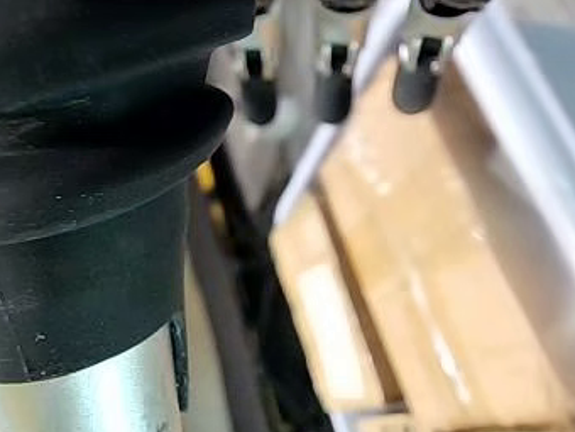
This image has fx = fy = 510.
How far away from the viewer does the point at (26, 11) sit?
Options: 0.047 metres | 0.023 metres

0.047 metres

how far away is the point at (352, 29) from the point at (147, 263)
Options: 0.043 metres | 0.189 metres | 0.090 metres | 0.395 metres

0.090 metres

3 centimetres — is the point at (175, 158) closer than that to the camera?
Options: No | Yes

No

